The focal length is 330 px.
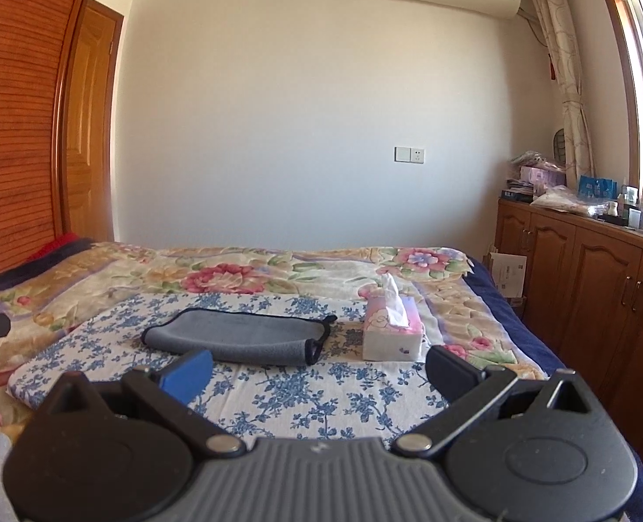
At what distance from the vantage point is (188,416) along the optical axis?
63 mm

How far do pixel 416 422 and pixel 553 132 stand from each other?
2.131 metres

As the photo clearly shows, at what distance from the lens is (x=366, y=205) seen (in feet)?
6.003

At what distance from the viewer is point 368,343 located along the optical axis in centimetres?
47.7

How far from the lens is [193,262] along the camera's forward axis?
1058mm

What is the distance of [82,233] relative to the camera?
5.263ft

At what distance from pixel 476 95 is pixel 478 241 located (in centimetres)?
89.8

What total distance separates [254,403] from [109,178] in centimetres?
211.3

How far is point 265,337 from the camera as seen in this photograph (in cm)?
53.1

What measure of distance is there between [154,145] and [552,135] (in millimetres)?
2577

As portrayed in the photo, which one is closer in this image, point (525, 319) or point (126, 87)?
point (525, 319)

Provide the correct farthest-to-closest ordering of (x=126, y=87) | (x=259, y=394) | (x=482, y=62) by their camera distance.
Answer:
(x=126, y=87) > (x=482, y=62) > (x=259, y=394)

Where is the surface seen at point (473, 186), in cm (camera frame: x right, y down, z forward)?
(89.9, -44.9, 174.5)

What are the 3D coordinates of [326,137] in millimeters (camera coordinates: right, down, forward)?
(28, -704, 1748)

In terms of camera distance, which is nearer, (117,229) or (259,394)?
(259,394)

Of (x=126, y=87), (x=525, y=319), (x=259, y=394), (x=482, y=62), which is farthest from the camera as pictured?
(x=126, y=87)

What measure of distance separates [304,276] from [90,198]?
1.648 m

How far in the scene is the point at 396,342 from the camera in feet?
1.540

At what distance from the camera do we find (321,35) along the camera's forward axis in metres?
1.576

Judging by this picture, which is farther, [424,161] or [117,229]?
[117,229]

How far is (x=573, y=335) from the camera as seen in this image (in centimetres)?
99.1

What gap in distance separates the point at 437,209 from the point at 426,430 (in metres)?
1.893

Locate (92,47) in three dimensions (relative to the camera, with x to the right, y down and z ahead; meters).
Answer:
(-1.472, -1.400, 1.339)
